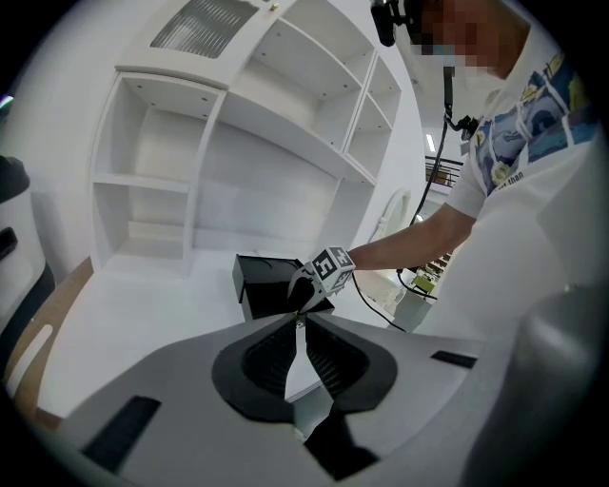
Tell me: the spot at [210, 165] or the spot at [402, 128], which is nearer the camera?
I'd say the spot at [210, 165].
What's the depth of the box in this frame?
About 355mm from the camera.
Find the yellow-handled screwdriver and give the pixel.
I don't see the yellow-handled screwdriver anywhere in the frame.
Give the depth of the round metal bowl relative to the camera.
I can't tell, because I don't see any round metal bowl.
